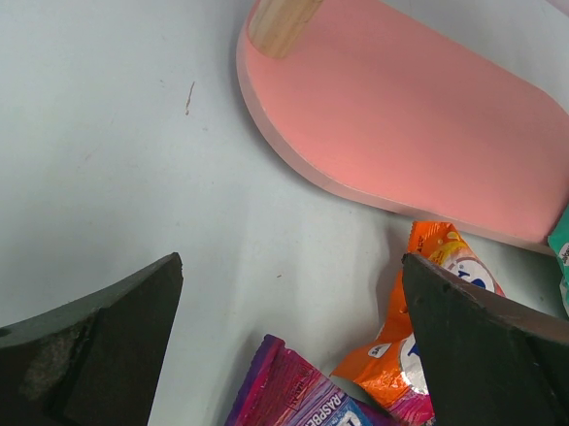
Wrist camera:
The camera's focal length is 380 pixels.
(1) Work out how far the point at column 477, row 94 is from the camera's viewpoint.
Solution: 13.0 inches
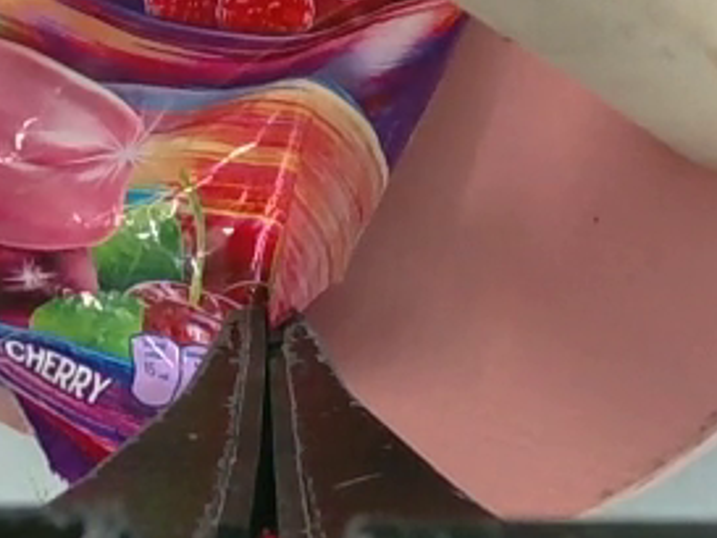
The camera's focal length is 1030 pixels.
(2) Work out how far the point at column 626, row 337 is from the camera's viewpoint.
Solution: 5.7 inches
